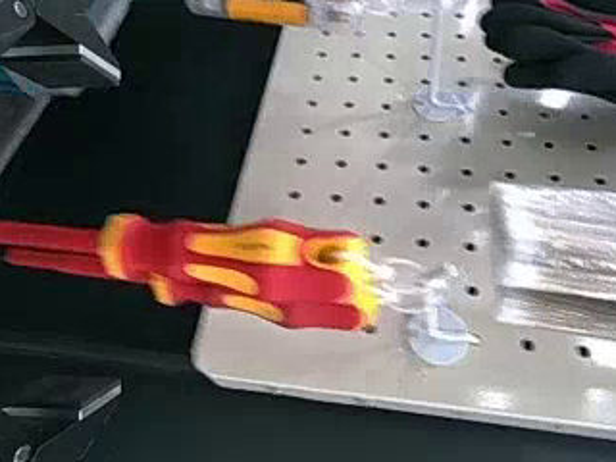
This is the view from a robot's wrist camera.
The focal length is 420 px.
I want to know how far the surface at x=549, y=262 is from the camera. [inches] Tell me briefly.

Roughly 5.3 in.

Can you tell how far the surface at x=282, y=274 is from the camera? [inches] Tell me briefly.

About 5.9 in from the camera.

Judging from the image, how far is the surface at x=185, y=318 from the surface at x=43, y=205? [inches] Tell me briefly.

approx 7.3 in

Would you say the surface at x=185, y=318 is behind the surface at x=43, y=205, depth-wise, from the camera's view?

Nope.

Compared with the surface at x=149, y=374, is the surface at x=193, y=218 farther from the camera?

Yep.

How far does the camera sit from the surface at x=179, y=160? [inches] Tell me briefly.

14.9 in.

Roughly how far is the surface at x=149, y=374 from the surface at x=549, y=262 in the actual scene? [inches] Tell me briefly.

Roughly 9.3 in in a straight line.

